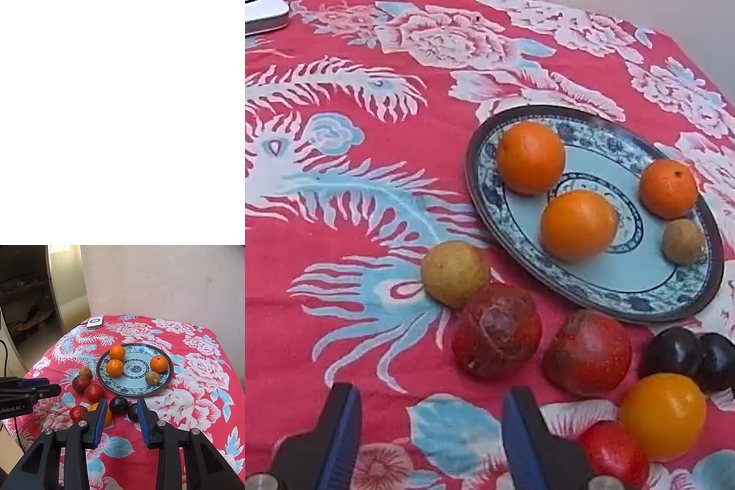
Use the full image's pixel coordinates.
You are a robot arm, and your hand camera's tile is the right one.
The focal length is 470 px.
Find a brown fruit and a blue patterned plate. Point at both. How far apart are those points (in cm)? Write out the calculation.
Brown fruit: pixel (456, 273), depth ≈ 17.1 cm
Blue patterned plate: pixel (671, 291), depth ≈ 20.8 cm
Difference in the image plane ≈ 10.9 cm
Depth difference = 20.8 - 17.1 = 3.7 cm
Total distance = sqrt(difference in the image plane^2 + depth difference^2) = sqrt(10.9^2 + 3.7^2) = 11.5 cm
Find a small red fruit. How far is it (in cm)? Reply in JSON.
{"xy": [615, 453], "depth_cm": 13.4}
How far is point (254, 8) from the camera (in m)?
0.288
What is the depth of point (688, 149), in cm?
30.7
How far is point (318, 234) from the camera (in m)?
0.197
